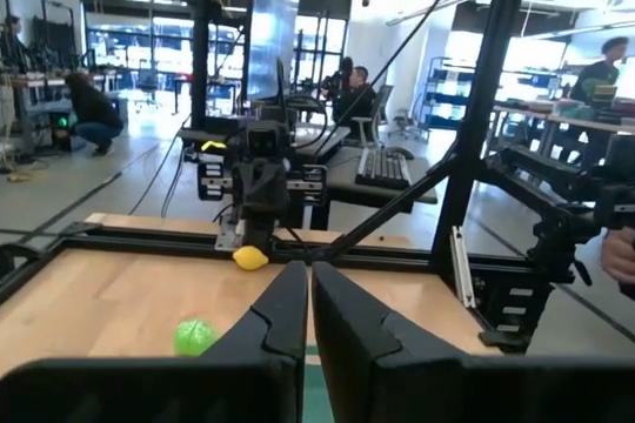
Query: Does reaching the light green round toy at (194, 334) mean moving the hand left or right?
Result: left
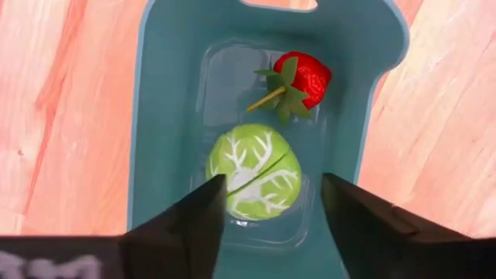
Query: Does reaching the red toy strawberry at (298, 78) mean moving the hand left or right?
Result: right
